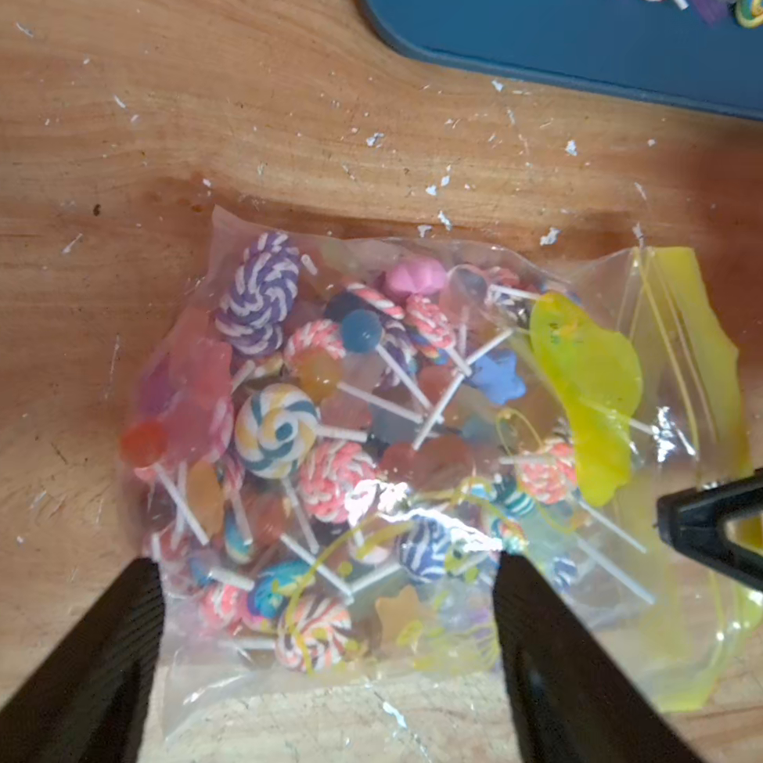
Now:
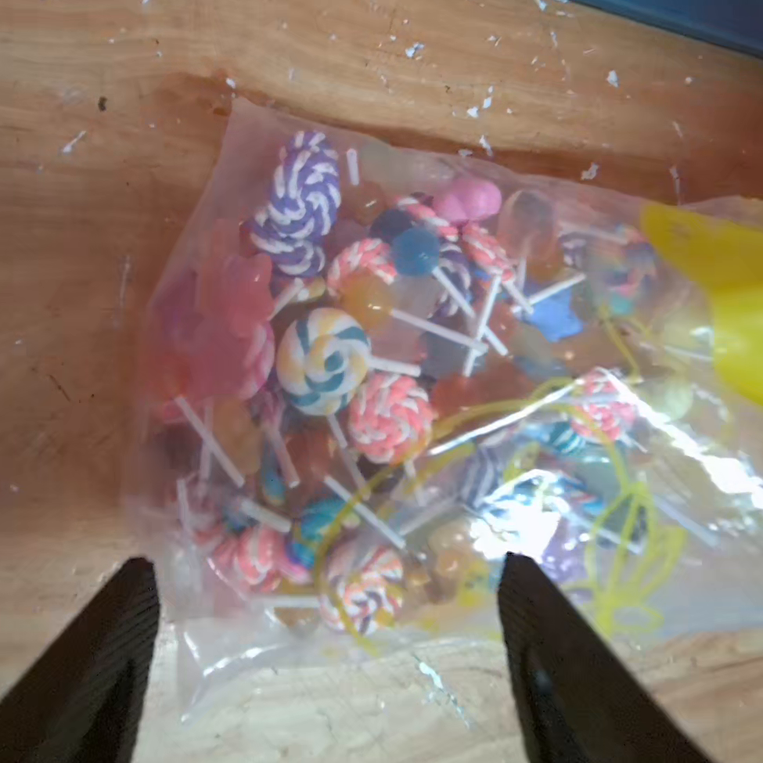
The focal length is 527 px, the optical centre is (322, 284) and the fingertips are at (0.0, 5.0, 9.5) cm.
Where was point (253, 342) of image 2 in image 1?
[215, 414]
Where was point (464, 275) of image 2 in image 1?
[405, 349]
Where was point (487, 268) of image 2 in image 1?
[428, 337]
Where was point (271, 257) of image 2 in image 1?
[231, 341]
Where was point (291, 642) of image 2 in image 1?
[257, 674]
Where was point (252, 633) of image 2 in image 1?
[223, 666]
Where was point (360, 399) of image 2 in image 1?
[309, 464]
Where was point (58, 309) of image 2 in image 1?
[58, 386]
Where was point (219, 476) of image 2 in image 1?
[188, 531]
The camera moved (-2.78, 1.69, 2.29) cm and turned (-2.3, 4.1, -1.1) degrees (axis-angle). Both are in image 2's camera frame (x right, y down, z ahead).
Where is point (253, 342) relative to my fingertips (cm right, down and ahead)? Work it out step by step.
In image 1: (215, 414)
Lens distortion: small
With the camera's turn undone = (215, 414) rotated by (2.3, -4.1, 1.1) degrees = (174, 391)
Parallax in x = 174 - 253 = -79 px
Pixels from centre = 174 - 322 = -148 px
Depth = (focal length · move right - pixels from centre · move ahead) / parallax = (527 · (-2.78) - (-148) · 2.29) / (-79) = (-1465.06 - (-338.92)) / (-79) = -1126.14 / (-79) = 14.3 cm
Right of the camera = (x - centre x) · depth / focal length = (253 - 322) · 14.3 / 527 = -1.9 cm
Down from the camera = (y - centre y) · depth / focal length = (342 - 284) · 14.3 / 527 = 1.6 cm
Offset = (right, down, depth) - fingertips = (-1.9, 1.6, 14.3) - (0.0, 5.0, 9.5) = (-1.9, -3.4, 4.8) cm
Between the fingers? no
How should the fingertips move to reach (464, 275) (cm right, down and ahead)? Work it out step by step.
In image 1: (405, 349)
Lens distortion: small
With the camera's turn undone = (405, 349) rotated by (2.3, -4.1, 1.1) degrees = (365, 328)
Parallax in x = 365 - 464 = -99 px
Pixels from centre = 365 - 322 = 43 px
Depth = (focal length · move right - pixels from centre · move ahead) / parallax = (527 · (-2.78) - 43 · 2.29) / (-99) = (-1465.06 - 98.47) / (-99) = -1563.53 / (-99) = 15.8 cm
Right of the camera = (x - centre x) · depth / focal length = (464 - 322) · 15.8 / 527 = 4.3 cm
Down from the camera = (y - centre y) · depth / focal length = (275 - 284) · 15.8 / 527 = -0.3 cm
Offset = (right, down, depth) - fingertips = (4.3, -0.3, 15.8) - (0.0, 5.0, 9.5) = (4.3, -5.3, 6.3) cm
Between the fingers? no
